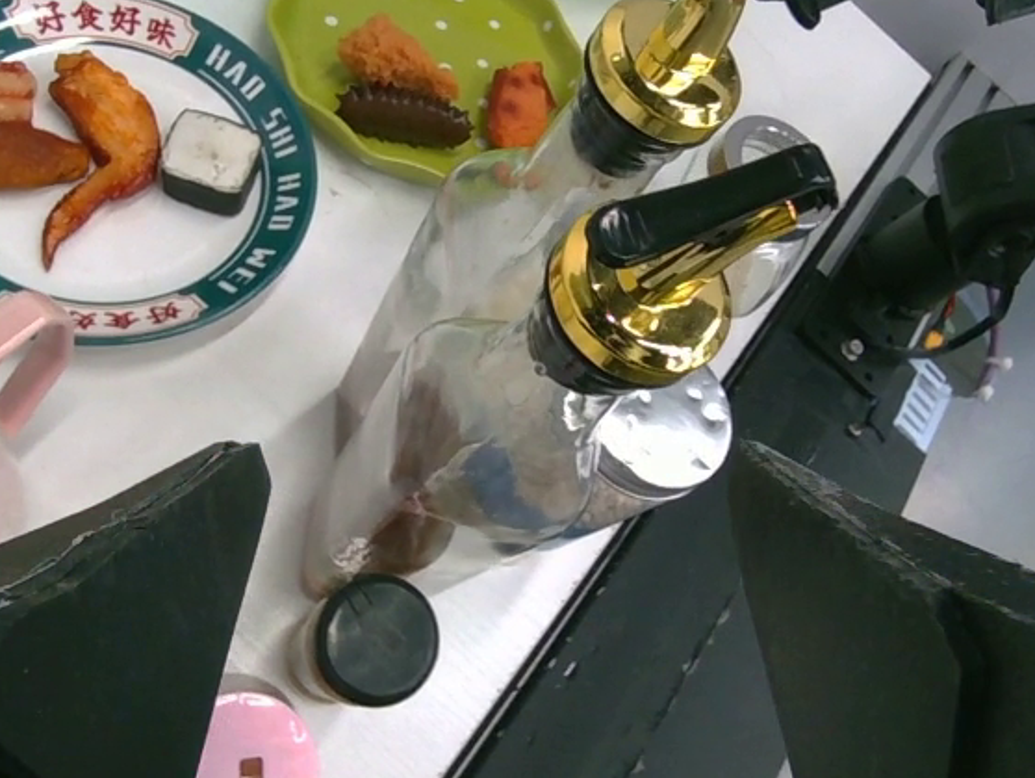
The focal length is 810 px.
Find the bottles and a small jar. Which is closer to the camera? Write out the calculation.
Bottles: pixel (518, 411), depth ≈ 18.7 cm
Small jar: pixel (373, 639), depth ≈ 25.8 cm
Depths: 18.7 < 25.8
Closer: bottles
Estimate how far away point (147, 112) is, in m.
0.385
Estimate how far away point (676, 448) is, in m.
0.271
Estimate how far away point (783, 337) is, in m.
0.515
